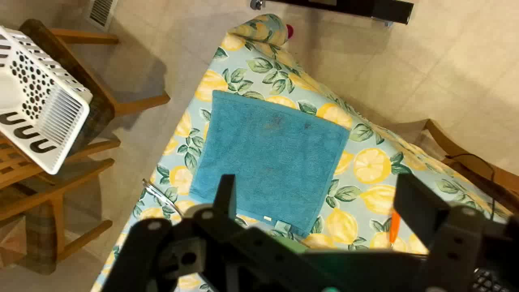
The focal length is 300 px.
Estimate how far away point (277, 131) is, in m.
0.648
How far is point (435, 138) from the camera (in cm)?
106.5
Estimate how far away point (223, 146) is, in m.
0.691
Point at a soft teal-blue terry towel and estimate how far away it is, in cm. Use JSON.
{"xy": [274, 145], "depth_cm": 65.9}
